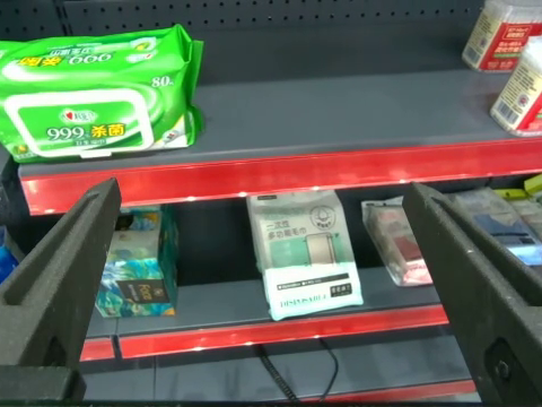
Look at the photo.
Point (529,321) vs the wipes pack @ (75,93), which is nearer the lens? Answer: Point (529,321).
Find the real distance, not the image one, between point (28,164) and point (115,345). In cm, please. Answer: Approx. 43.6 cm.
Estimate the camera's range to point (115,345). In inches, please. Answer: Approx. 25.9 in.
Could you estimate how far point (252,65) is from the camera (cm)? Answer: Approx. 49.9 cm.
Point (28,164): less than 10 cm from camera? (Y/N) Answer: N.
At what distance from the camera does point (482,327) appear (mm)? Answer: Approx. 94 mm.
